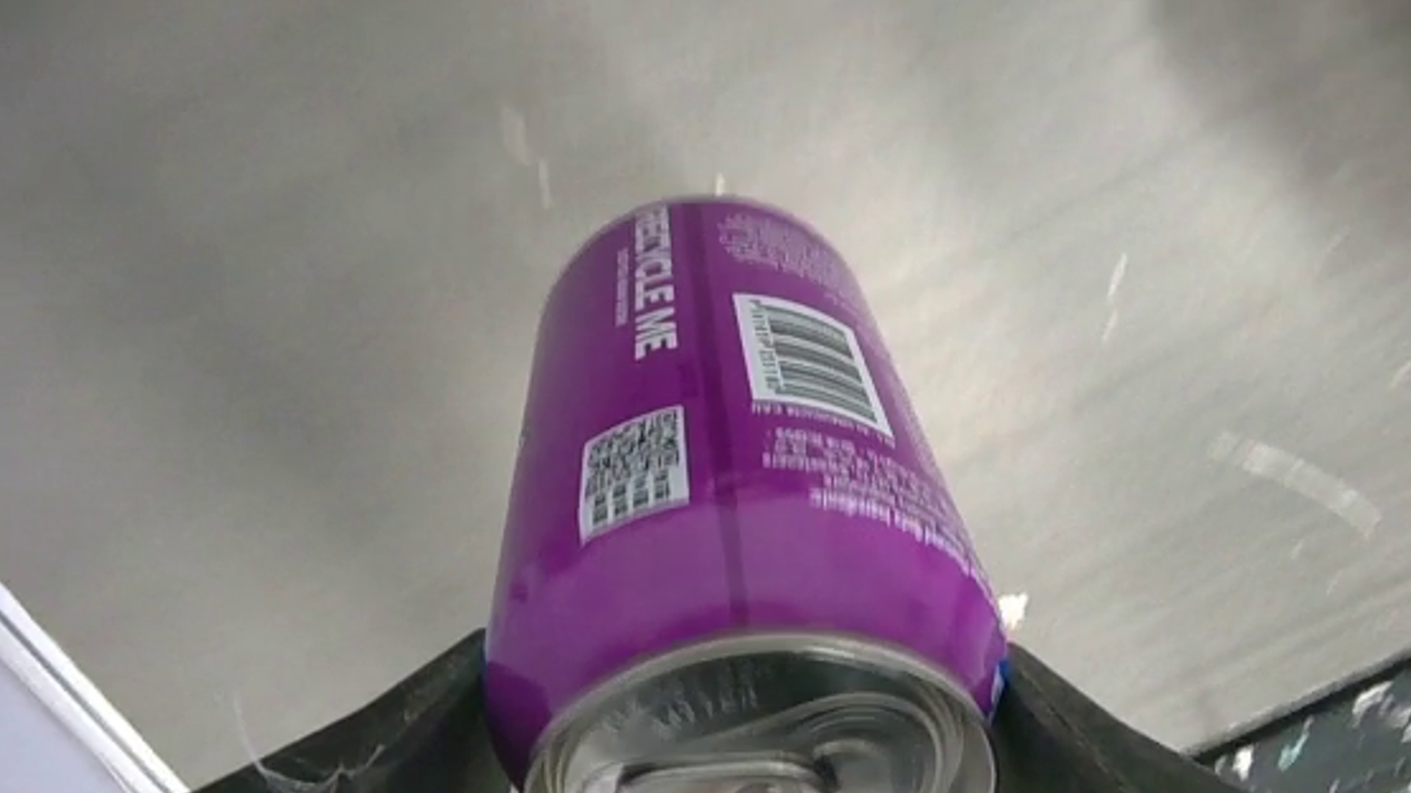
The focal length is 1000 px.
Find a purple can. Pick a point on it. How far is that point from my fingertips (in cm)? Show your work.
Where the fingertips would meet: at (737, 646), depth ≈ 14.9 cm
Purple can: at (743, 641), depth ≈ 10.5 cm
Forward = object depth − fingertip depth = 10.5 − 14.9 = -4.4 cm
Right of the fingertips ≈ 0.1 cm
Down from the fingertips ≈ -0.6 cm
Total distance = √(forward² + right² + down²) = √((-4.4)² + 0.1² + (-0.6)²) = 4.4 cm
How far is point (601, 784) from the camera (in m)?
0.117
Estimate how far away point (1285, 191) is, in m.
0.333
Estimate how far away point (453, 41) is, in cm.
30.3
